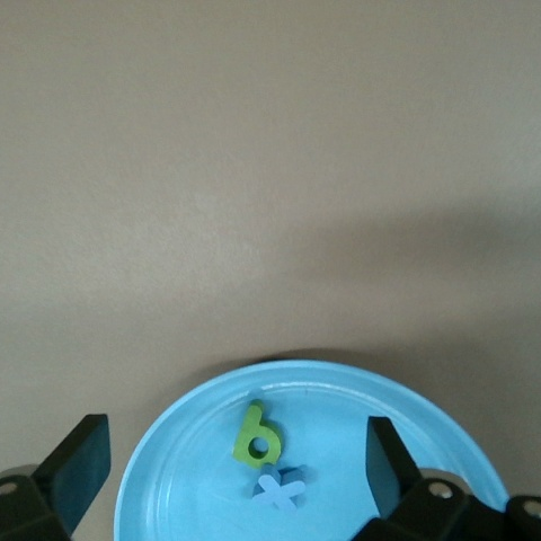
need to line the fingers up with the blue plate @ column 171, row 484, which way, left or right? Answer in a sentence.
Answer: That's left.
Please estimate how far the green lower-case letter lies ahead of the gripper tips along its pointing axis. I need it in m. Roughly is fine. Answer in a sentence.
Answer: I'd say 0.06m.
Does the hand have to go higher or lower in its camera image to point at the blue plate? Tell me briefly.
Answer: In the picture, down.
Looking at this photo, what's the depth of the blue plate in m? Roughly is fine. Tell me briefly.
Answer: Somewhere near 0.24m.
